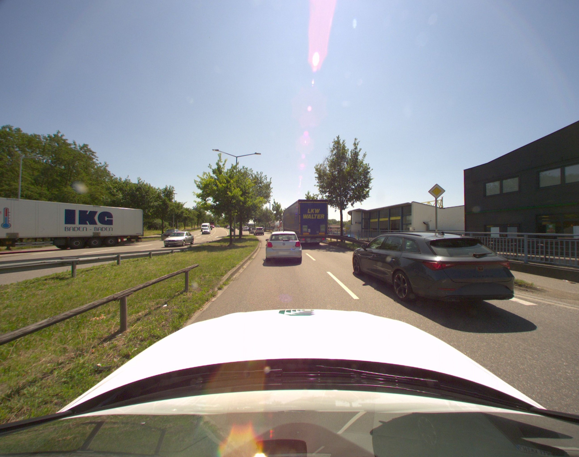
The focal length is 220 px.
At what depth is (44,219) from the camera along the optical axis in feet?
57.2

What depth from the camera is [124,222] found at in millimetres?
22889

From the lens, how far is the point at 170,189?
38.5 m

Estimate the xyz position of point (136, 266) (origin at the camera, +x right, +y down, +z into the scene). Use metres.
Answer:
(-6.10, 1.53, 8.44)

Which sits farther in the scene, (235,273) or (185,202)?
(185,202)

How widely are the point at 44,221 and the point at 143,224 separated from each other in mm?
7865

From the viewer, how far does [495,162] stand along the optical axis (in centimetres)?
1697

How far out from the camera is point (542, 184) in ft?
46.8

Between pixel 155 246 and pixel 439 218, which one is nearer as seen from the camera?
pixel 155 246

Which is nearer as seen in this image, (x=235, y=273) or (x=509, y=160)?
(x=235, y=273)

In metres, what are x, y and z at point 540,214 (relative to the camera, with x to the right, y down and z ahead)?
(16.24, -0.84, 14.25)

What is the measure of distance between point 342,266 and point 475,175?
17.7 meters

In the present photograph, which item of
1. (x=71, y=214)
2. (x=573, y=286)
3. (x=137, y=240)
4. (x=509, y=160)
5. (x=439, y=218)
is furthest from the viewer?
(x=439, y=218)

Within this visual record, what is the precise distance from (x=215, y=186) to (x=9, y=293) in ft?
45.2

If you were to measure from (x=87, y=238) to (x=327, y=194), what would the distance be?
23.3m

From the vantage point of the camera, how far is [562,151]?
43.4ft

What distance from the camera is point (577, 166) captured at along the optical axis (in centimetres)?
1276

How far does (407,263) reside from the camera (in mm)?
4417

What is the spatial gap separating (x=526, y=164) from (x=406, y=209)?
718 inches

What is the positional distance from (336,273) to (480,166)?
18958mm

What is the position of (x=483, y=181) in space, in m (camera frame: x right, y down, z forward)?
(15.65, -3.68, 17.86)

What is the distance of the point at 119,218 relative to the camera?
22.5 metres

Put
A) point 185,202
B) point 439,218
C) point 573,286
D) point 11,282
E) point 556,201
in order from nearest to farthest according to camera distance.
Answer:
point 573,286 → point 11,282 → point 556,201 → point 439,218 → point 185,202
